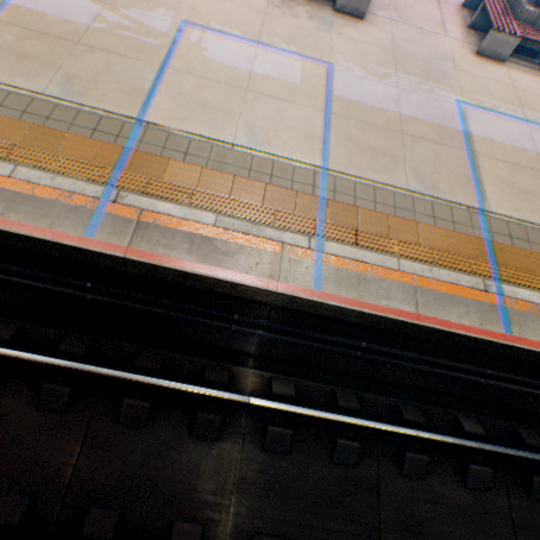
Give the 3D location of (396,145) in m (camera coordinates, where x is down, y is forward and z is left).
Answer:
(-2.23, 7.39, -2.29)

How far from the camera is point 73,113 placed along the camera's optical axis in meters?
5.91

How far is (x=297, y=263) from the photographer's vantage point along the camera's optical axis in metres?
5.35

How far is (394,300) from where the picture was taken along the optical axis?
5.40m

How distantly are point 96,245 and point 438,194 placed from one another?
5.57 metres

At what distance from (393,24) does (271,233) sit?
7.76m

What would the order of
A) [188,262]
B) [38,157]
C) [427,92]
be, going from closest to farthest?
[188,262] → [38,157] → [427,92]

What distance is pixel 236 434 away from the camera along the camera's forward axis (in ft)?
16.4

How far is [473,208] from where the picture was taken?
6.93m

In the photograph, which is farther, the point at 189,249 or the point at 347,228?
the point at 347,228

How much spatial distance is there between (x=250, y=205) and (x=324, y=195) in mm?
1267

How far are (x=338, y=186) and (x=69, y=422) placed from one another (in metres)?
5.27

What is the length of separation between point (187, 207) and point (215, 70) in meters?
3.38

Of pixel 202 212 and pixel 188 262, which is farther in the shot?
pixel 202 212

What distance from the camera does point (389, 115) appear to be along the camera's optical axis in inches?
310

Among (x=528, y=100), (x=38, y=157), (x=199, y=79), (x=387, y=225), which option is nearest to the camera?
(x=38, y=157)

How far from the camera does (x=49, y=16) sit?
709cm

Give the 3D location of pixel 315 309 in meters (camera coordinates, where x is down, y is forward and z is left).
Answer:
(0.57, 5.26, -0.62)

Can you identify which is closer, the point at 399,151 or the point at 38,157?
the point at 38,157

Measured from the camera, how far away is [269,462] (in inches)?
193

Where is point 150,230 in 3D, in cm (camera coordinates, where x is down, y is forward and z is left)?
(-52, 507, 160)

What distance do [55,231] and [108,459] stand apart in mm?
2950

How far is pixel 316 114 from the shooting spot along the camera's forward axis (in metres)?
7.34
